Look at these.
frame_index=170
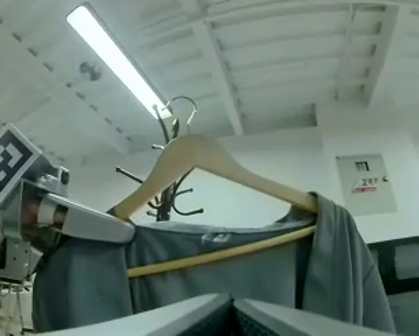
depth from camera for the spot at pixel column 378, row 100 approximately 5.7 feet
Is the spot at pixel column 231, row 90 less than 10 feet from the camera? yes
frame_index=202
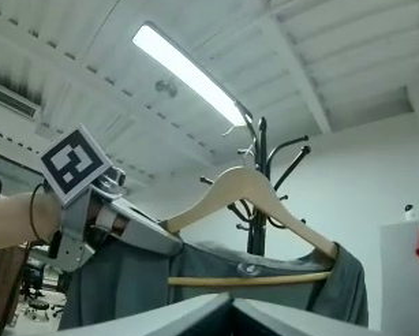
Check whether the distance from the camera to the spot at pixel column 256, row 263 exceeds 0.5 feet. yes
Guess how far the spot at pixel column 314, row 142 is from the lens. approximately 6.8 feet
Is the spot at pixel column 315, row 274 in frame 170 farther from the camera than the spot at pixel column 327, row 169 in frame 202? no
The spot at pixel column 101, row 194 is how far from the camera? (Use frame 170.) approximately 9.3 feet
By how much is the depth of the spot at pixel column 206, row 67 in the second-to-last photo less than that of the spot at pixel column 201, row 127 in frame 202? 2.5 feet
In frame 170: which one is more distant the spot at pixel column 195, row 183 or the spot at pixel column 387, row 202 the spot at pixel column 195, row 183
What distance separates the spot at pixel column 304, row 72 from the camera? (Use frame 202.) approximately 5.0 feet
